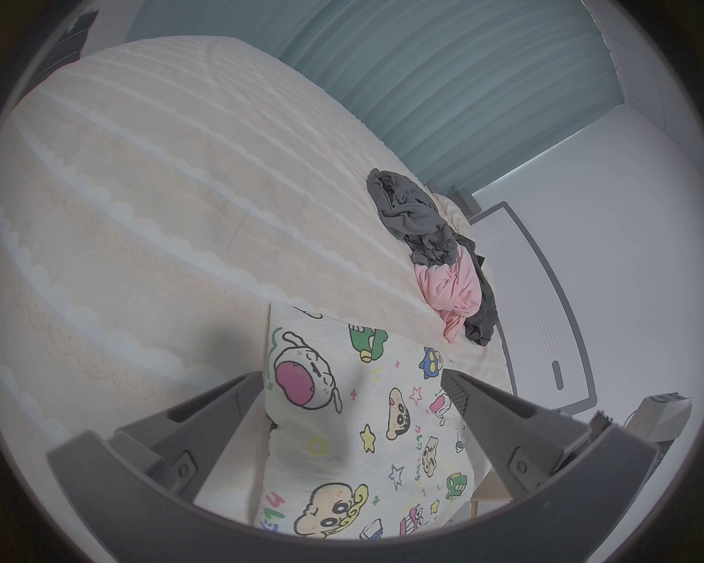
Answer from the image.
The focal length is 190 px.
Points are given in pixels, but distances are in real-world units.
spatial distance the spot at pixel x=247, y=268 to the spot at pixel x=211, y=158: 13.9 centimeters
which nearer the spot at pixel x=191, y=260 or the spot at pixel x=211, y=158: The spot at pixel x=191, y=260
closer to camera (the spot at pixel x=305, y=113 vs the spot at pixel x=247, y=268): The spot at pixel x=247, y=268
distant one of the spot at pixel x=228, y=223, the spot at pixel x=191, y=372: The spot at pixel x=228, y=223
